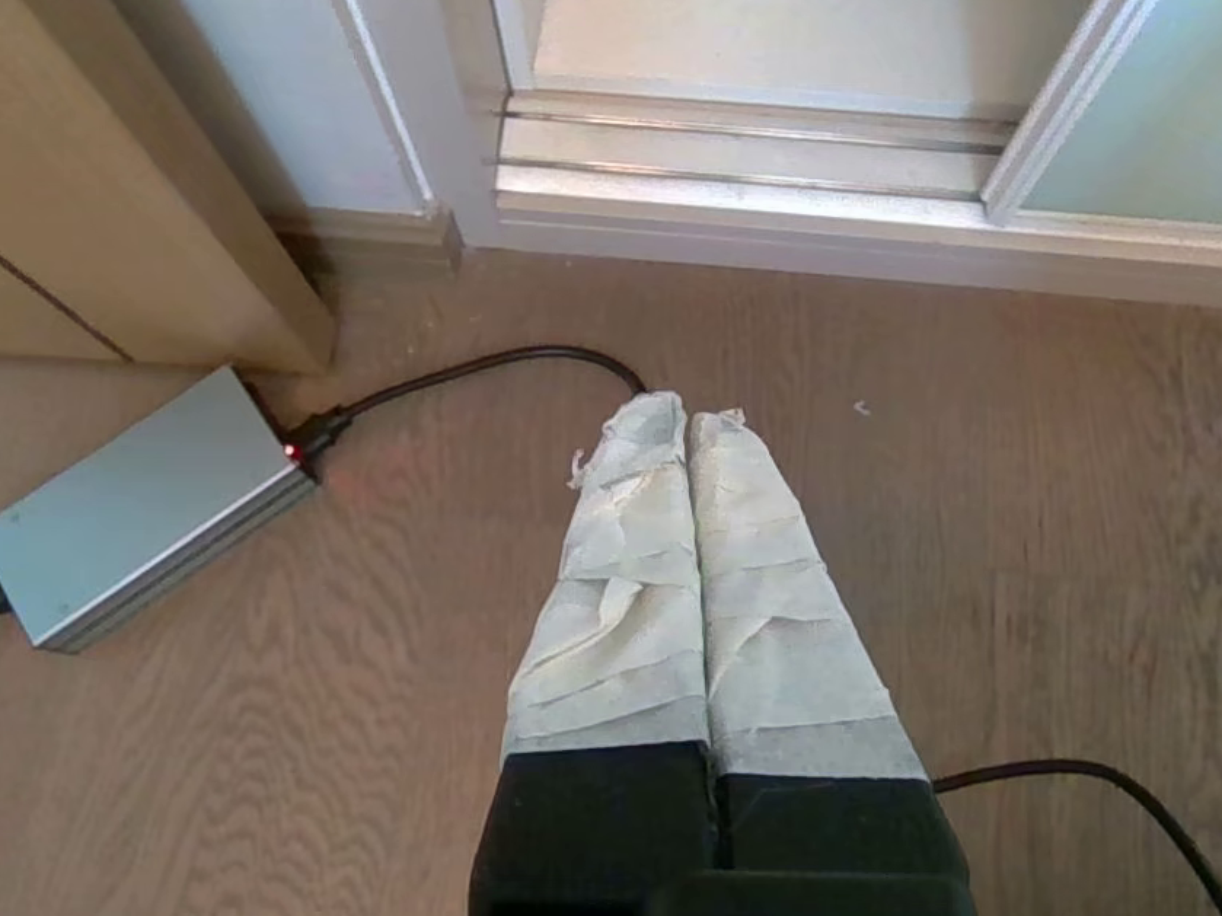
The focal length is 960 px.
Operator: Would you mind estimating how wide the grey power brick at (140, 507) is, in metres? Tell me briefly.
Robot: The estimated width of the grey power brick at (140, 507) is 0.109 m.
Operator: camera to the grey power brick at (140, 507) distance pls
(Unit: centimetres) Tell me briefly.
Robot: The grey power brick at (140, 507) lies at roughly 66.6 cm from the camera.
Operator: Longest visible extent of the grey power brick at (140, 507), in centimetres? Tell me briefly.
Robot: Taking its longest dimension, the grey power brick at (140, 507) measures about 21.1 cm.
